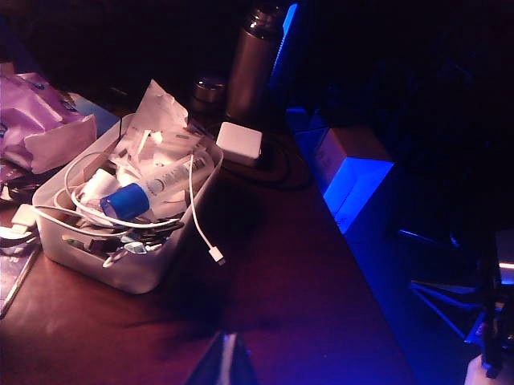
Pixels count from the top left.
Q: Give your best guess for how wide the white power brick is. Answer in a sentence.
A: I'd estimate 7.7 cm.
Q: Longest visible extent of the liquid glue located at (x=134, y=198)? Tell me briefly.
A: Best guess, 15.6 cm.
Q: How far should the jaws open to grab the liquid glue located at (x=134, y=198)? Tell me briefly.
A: Looks like 3.5 cm.
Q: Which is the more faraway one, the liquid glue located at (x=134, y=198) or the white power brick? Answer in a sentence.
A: The farther one is the white power brick.
